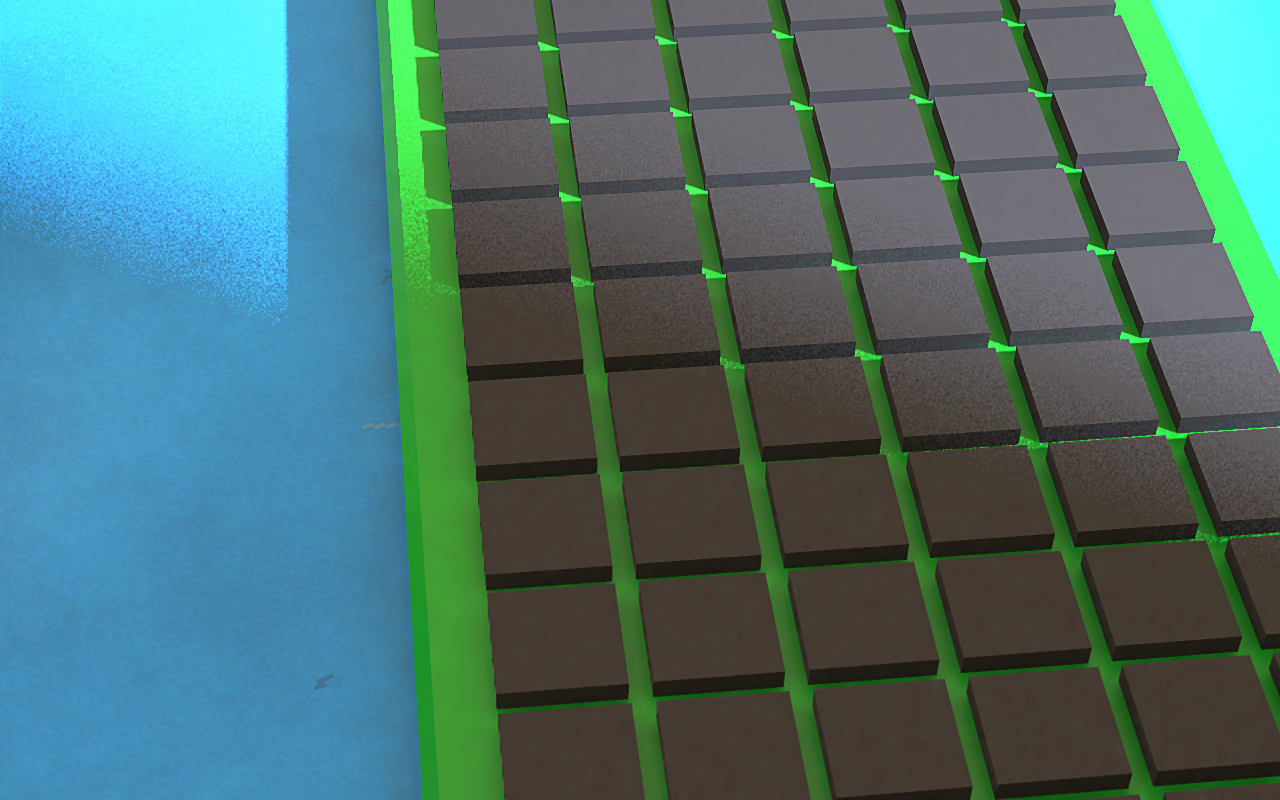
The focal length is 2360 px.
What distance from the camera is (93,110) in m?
0.389

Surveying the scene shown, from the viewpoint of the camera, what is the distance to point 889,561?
11.90 inches

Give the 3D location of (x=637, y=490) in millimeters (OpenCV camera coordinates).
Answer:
(0, 12, 306)

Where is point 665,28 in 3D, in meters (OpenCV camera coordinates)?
(0.004, -0.061, 0.385)

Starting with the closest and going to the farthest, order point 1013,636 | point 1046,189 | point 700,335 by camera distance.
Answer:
point 1013,636
point 700,335
point 1046,189

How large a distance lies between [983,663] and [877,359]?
0.056m

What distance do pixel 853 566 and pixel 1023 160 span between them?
0.291ft

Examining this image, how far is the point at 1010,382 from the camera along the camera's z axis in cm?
32.6

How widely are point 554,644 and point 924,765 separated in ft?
0.154

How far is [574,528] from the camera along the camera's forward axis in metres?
0.301

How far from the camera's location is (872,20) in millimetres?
383

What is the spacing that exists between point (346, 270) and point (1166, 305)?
0.403 ft

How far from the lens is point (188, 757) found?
0.969 feet

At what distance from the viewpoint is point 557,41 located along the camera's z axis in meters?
0.379

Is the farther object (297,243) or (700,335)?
(297,243)

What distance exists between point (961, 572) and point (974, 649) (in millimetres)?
13

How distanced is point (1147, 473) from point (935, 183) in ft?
0.209

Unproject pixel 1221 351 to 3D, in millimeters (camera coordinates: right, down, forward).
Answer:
(81, -7, 327)

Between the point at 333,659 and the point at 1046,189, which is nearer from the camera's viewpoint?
the point at 333,659

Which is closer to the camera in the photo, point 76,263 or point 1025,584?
point 1025,584

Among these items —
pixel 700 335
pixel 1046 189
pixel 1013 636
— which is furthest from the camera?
pixel 1046 189

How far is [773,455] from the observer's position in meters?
0.314

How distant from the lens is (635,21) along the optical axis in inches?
14.99
